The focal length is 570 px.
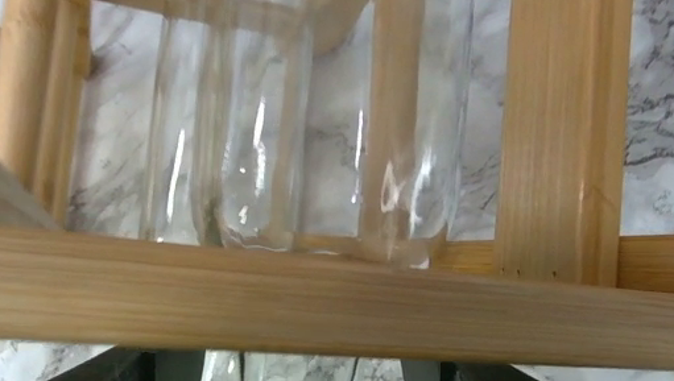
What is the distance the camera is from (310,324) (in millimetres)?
66

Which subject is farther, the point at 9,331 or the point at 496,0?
the point at 496,0

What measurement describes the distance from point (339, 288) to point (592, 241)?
0.052 metres

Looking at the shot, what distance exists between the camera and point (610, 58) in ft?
0.331

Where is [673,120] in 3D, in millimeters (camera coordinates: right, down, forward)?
(131, -27, 226)

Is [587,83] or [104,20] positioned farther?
[104,20]

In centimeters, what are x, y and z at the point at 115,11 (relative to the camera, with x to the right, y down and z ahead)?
(-13.6, -11.0, 35.7)

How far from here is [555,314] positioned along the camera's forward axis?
0.078 m

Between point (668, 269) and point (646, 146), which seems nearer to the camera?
point (668, 269)

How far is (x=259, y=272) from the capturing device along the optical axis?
0.064 m

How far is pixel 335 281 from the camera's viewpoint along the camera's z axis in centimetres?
6.8

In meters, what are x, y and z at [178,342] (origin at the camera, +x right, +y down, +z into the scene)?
(-0.017, 0.016, 0.061)

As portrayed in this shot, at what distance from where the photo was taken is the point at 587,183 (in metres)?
0.098

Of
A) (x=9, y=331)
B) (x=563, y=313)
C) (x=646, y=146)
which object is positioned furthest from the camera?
(x=646, y=146)

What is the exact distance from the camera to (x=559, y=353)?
0.078 meters

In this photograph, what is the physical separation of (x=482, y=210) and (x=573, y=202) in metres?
0.152

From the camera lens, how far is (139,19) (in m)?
0.349

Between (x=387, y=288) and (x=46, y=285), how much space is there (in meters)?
0.038

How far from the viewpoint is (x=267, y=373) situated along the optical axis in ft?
0.415

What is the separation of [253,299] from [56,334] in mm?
21

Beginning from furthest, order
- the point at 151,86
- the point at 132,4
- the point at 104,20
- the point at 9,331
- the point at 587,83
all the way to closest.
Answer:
the point at 104,20 → the point at 151,86 → the point at 132,4 → the point at 587,83 → the point at 9,331

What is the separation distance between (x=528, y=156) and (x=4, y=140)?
0.410ft

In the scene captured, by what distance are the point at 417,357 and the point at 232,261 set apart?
27 mm
